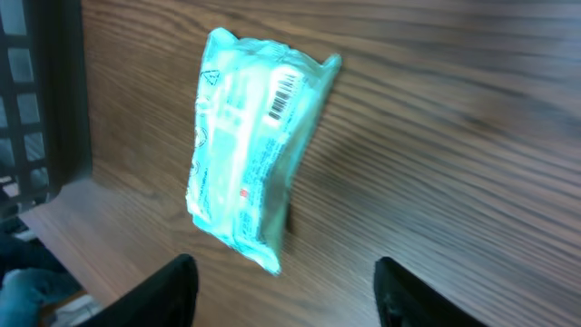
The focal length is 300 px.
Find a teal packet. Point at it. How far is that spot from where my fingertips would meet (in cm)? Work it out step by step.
Where the fingertips would meet: at (287, 270), depth ~ 9.5 cm
Teal packet: at (265, 84), depth ~ 15.3 cm
Ahead = object depth - fingertip depth = 15.3 - 9.5 = 5.8 cm
Right of the fingertips ~ -1.1 cm
Down from the fingertips ~ -7.5 cm
Straight-line distance = sqrt(ahead**2 + right**2 + down**2) = sqrt(5.8**2 + (-1.1)**2 + (-7.5)**2) = 9.5 cm
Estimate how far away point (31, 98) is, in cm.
25.1
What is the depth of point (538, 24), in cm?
10.8
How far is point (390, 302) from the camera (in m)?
0.08
